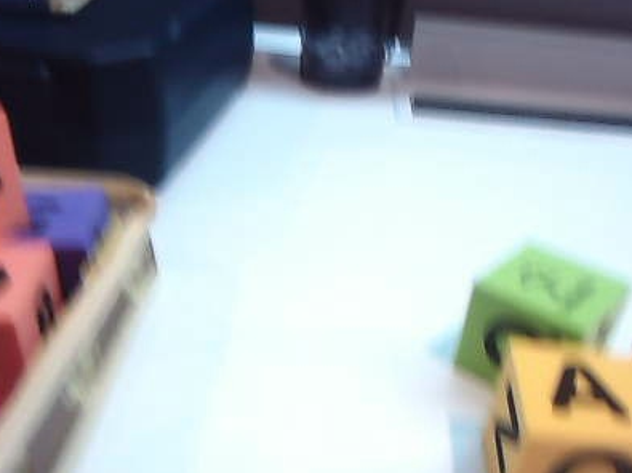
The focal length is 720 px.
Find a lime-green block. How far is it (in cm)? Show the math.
Pixel: (546, 294)
Opposite edges: (472, 297), (587, 341)
Apparent size = √((587 - 472)² + (341 - 297)²) = 123 px
True size ≈ 5.1 cm
Depth = focal length · true size / apparent size = 720 · 5.1 / 123 = 29.9 cm
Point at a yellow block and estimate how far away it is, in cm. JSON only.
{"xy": [581, 441], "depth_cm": 23.2}
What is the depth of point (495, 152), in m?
0.553
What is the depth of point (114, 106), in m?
0.402
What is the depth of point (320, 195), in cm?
46.8
